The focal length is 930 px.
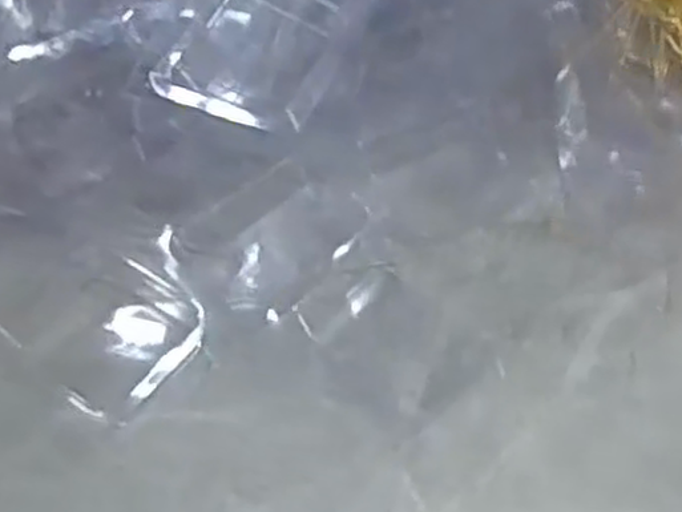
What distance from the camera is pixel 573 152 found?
1.457ft

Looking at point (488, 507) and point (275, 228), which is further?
point (275, 228)

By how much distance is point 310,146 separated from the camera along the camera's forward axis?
0.474 m

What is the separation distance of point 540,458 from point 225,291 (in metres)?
0.164

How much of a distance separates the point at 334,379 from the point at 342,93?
16.5 cm

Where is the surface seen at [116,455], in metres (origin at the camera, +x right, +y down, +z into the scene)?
(-0.091, 0.082, 0.393)

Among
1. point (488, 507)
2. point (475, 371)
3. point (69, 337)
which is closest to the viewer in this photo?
point (488, 507)

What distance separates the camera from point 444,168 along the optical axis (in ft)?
1.513

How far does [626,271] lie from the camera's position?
0.405m

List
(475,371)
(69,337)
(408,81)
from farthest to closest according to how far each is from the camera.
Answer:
(408,81)
(69,337)
(475,371)

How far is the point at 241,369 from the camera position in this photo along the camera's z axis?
408 mm

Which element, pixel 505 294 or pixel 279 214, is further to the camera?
pixel 279 214

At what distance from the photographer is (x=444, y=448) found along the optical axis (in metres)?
0.368

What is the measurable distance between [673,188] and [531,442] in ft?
0.471

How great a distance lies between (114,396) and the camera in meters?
0.412

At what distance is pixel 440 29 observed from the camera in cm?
49.1

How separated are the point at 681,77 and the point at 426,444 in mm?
203

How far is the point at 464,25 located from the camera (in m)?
0.490

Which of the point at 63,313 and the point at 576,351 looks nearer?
the point at 576,351

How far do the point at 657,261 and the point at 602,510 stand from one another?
120mm

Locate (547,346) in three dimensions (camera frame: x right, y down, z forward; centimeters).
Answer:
(8.8, 3.9, 39.0)

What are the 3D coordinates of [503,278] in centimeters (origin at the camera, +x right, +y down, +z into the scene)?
(7.4, 1.0, 41.6)

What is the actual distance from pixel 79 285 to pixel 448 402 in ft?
0.600
